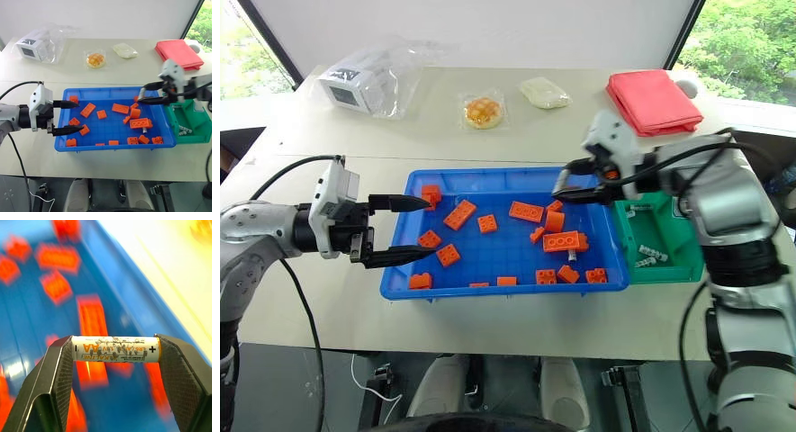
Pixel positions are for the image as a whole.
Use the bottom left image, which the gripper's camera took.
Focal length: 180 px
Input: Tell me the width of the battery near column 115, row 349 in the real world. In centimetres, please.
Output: approx. 1.4 cm
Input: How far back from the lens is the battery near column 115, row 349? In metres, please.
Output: approx. 0.092 m
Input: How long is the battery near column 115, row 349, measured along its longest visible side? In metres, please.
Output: approx. 0.046 m
